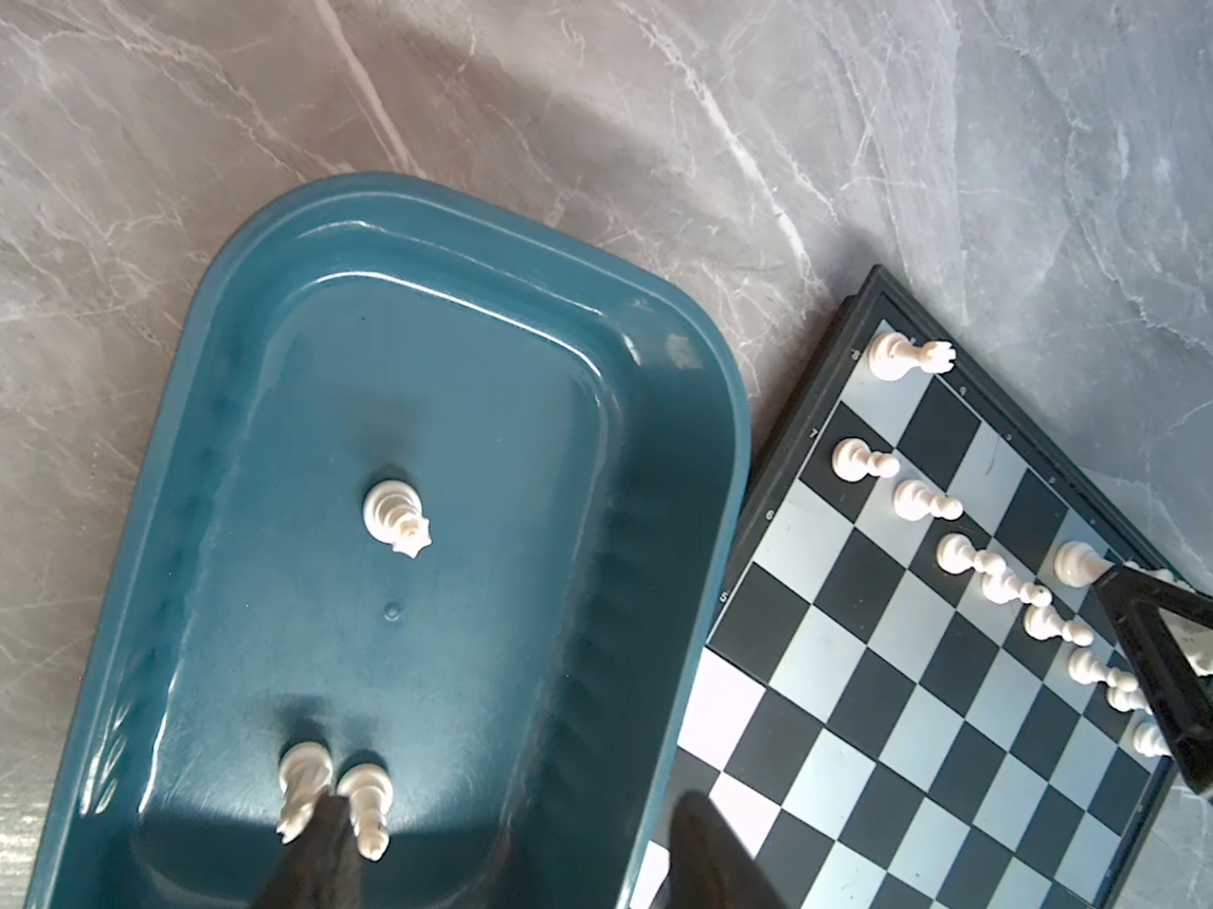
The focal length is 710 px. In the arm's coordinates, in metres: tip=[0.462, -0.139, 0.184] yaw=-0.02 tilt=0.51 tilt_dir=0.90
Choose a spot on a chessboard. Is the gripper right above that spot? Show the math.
Chessboard: pixel (934, 788)
Going straight down, the gripper lands at: (357, 552)
Error right in the picture: about 0.254 m
Error up in the picture: about -0.118 m
Picture right, in the arm's axes = (cos(yaw), sin(yaw)) = (cos(-0.02), sin(-0.02)) = (1.000, -0.020)
Picture up, in the arm's axes = (-sin(yaw), cos(yaw)) = (0.020, 1.000)
Move = error right * picture right + error up * picture up = 0.254 * (1.000, -0.020) + (-0.118) * (0.020, 1.000) = (0.252, -0.123) m
Target = tip + move = (0.462, -0.139) + (0.252, -0.123) = (0.714, -0.262) m
Length of the move = sqrt(0.252^2 + (-0.123)^2) = 0.280 m
Lined up (within 0.02 m)? 0.280 >= 0.02, so no
